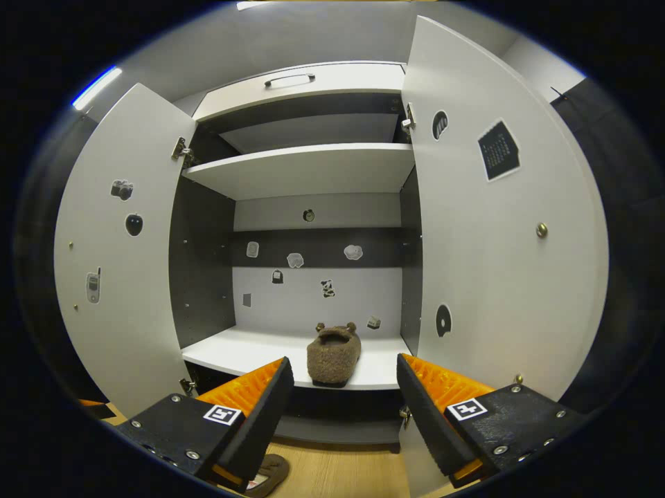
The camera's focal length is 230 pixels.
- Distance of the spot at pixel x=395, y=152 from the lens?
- About 32.7 centimetres
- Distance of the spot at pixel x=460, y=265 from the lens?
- About 17.6 centimetres
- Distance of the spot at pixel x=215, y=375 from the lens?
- About 43.9 centimetres
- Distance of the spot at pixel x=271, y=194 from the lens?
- About 56.3 centimetres
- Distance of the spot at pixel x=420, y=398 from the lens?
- About 8.3 centimetres
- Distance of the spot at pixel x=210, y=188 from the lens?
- About 46.9 centimetres
